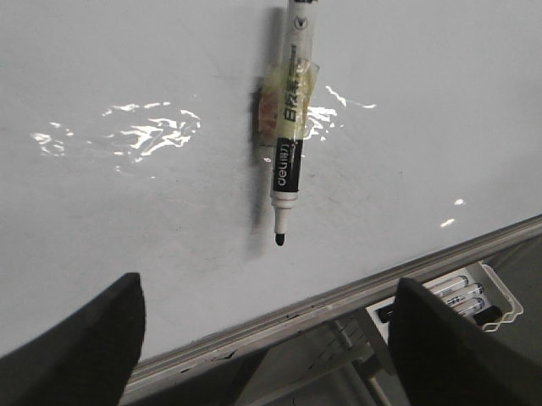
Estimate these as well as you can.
**Estimate the camera's range to the surface at (x=14, y=308). Answer in cm. Roughly is fine. Tell me briefly.**
It's 18 centimetres away.

**I'm trying to tell which is farther from the camera, the surface at (x=442, y=353) or the surface at (x=302, y=204). Tell me briefly.**
The surface at (x=302, y=204), I'd say.

**Please compute the straight-line distance between the surface at (x=302, y=204) and the surface at (x=431, y=151). Answer in cm. Roughly is fine. Tell me briefly.**
It comes to 11 centimetres.

**Checking: how far is the surface at (x=431, y=151) from my camera right now in cm? Roughly is fine. Tell me briefly.**
Looks like 31 centimetres.

**Work out how far the surface at (x=381, y=93) is from the camera's viewpoint. Answer in cm. Roughly is fine. Tell me briefly.**
The depth is 27 centimetres.

**Give the depth of the surface at (x=182, y=65) relative to the camera. Answer in cm. Roughly is fine. Tell me briefly.**
Somewhere near 21 centimetres.

**Is the surface at (x=295, y=277) less than 40 centimetres from the camera?**
yes

**how far is the surface at (x=295, y=277) from the surface at (x=381, y=93) in real life
Answer in cm. Roughly is fine. Tell me briefly.**
My estimate is 13 centimetres.

